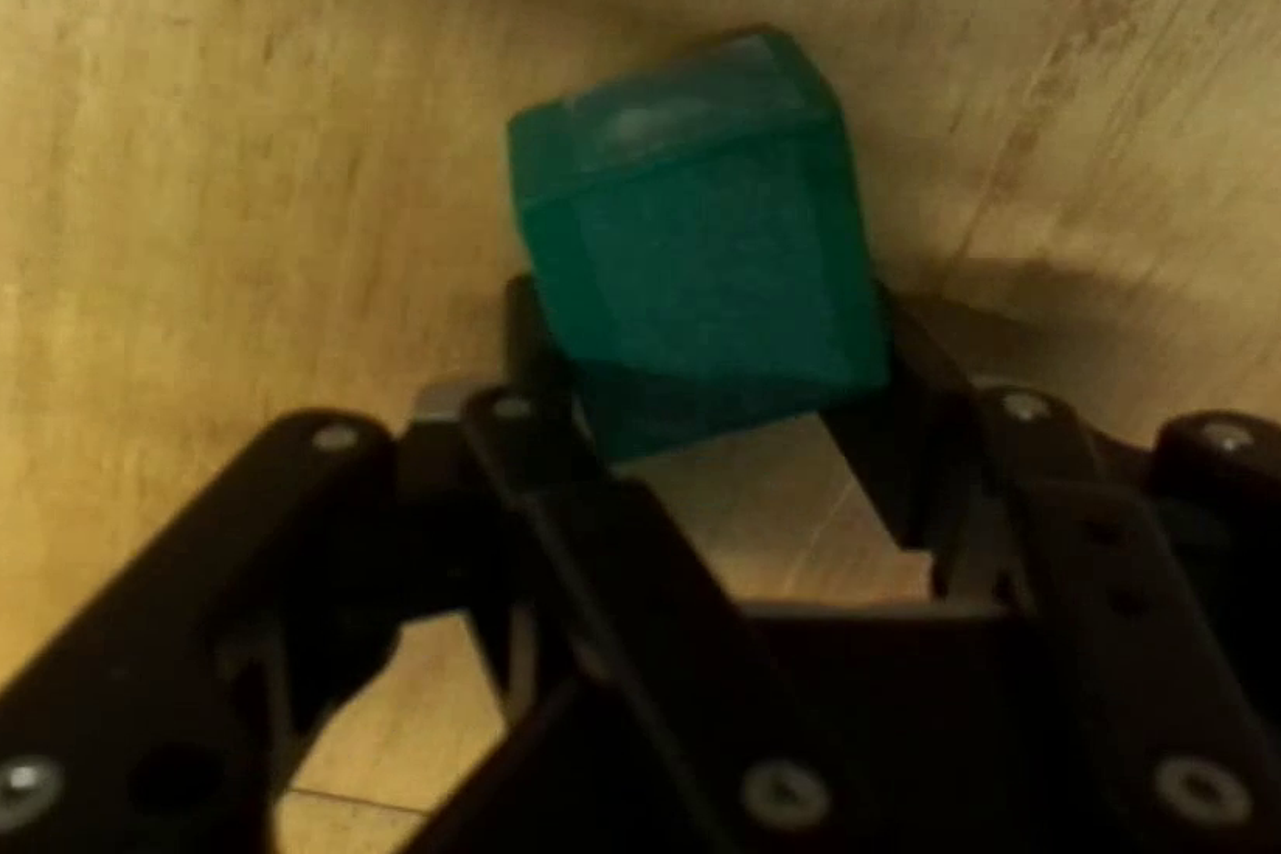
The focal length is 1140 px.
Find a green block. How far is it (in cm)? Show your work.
Location: (707, 256)
Edges: (652, 70), (748, 427)
Apparent size = sqrt((748 - 652)^2 + (427 - 70)^2) = 370 px
True size: about 4.8 cm
Distance = focal length * true size / apparent size = 1140 * 4.8 / 370 = 14.8 cm
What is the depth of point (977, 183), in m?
0.17
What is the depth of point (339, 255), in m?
0.19
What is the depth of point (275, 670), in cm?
10.0
